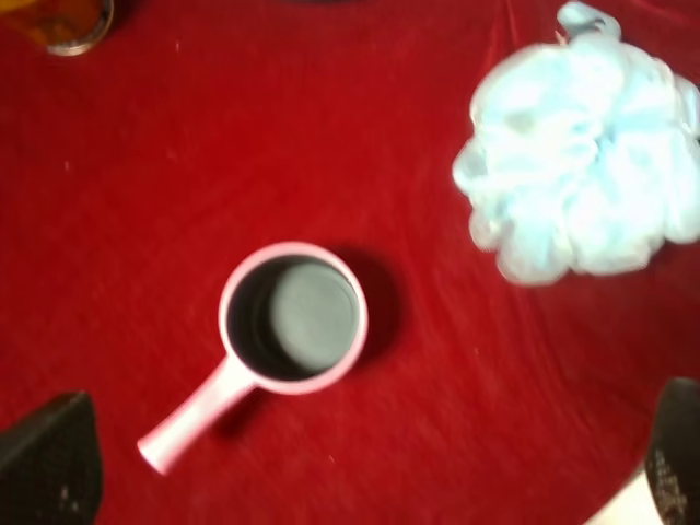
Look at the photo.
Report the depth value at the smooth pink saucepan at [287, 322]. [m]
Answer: 0.445 meters
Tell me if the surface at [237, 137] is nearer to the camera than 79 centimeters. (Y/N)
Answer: Y
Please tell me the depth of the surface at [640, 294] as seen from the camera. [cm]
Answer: 42.8 centimeters
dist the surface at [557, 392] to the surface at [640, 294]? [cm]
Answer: 8.2 centimeters
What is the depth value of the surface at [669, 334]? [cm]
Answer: 42.4 centimeters
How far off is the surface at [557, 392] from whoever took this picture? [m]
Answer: 0.426 meters
